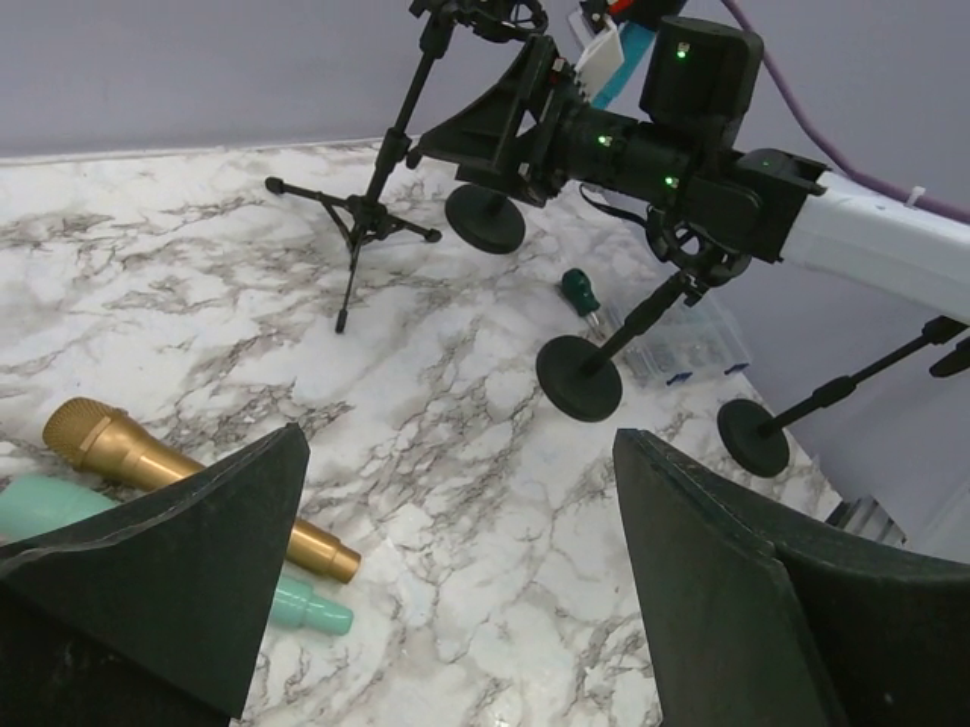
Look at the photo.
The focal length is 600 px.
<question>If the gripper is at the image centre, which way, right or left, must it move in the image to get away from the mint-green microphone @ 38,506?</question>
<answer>right</answer>
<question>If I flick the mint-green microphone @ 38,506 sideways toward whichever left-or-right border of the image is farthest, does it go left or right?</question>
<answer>right</answer>
